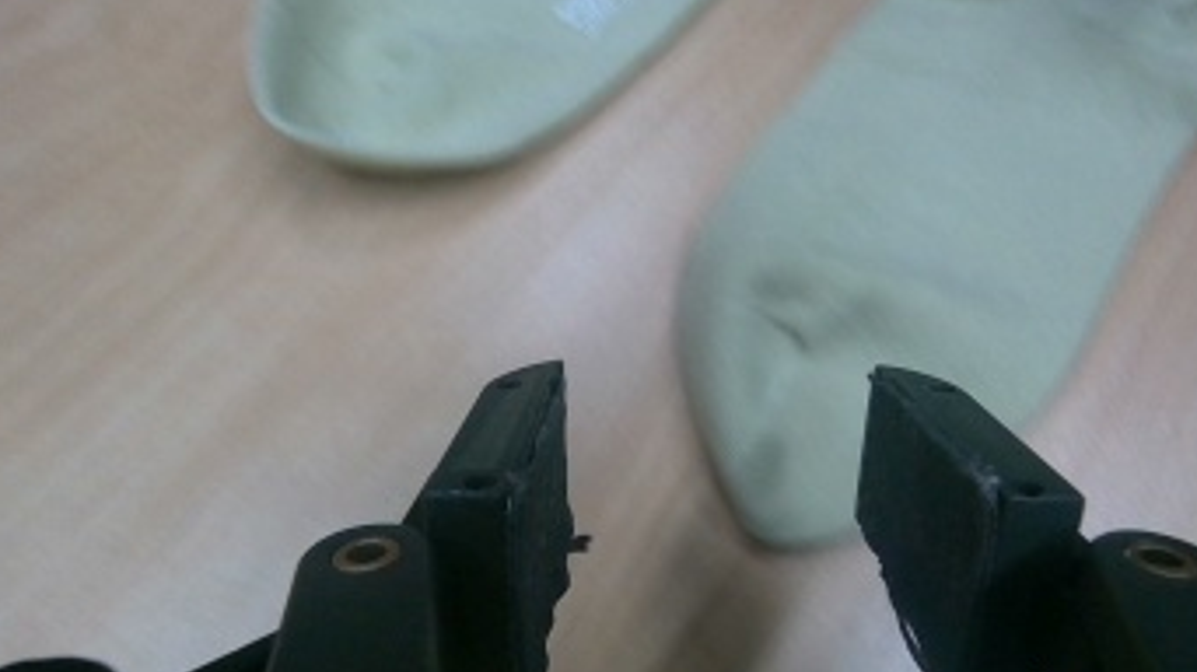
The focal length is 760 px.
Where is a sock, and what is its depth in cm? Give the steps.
Pixel: (911, 243)
Endpoints: (804, 103), (1091, 315)
Size in pixels = sqrt((1091 - 804)^2 + (315 - 103)^2) = 357 px
Actual size ≈ 7.5 cm
Depth = focal length * actual size / size in pixels = 760 * 7.5 / 357 = 16.0 cm
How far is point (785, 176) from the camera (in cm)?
16.2
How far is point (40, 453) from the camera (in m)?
0.14
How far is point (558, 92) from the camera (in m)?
0.17
